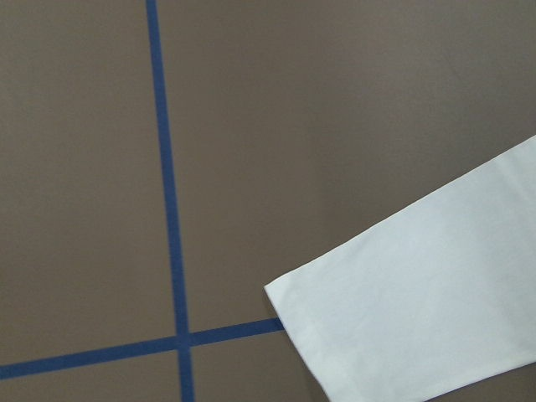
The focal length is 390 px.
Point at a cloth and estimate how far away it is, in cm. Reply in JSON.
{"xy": [414, 311], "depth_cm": 31.1}
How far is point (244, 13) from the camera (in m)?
0.377
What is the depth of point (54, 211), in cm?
31.5
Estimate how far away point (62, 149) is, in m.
0.329
